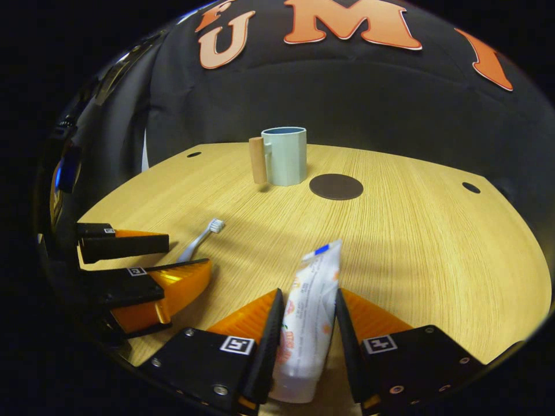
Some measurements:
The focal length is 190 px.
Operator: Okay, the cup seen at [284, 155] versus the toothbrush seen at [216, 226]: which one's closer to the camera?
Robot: The toothbrush
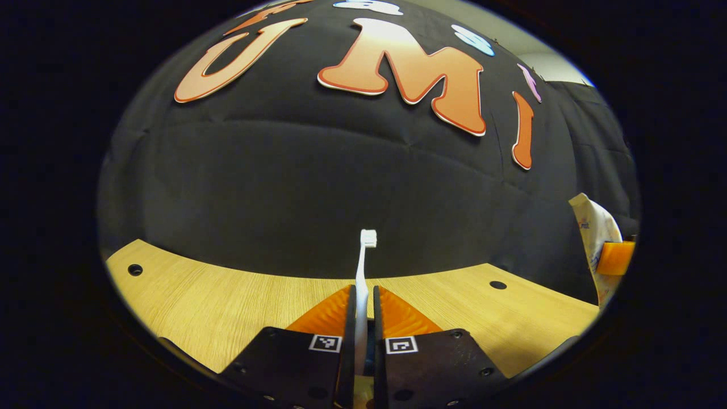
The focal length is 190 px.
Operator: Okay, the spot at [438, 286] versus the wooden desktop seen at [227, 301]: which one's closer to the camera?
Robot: The wooden desktop seen at [227, 301]
